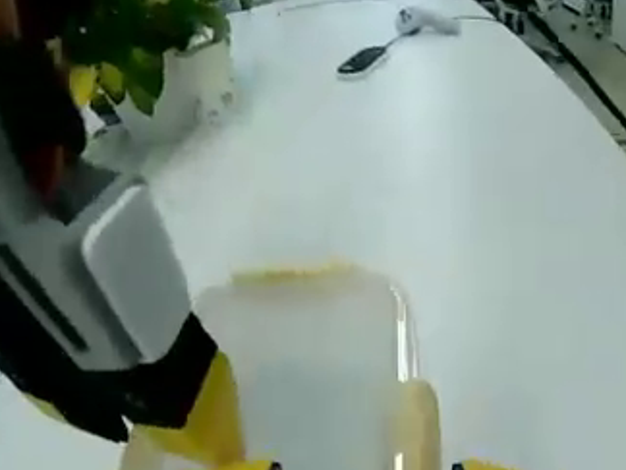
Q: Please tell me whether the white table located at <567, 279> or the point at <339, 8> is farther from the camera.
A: point at <339, 8>
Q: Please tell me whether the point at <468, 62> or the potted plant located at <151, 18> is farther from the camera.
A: point at <468, 62>
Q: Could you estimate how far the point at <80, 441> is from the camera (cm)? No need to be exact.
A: 23
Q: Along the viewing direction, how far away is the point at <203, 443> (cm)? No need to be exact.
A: 10
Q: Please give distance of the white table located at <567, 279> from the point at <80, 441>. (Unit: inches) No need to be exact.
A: 14
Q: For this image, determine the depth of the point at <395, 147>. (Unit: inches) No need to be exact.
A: 16
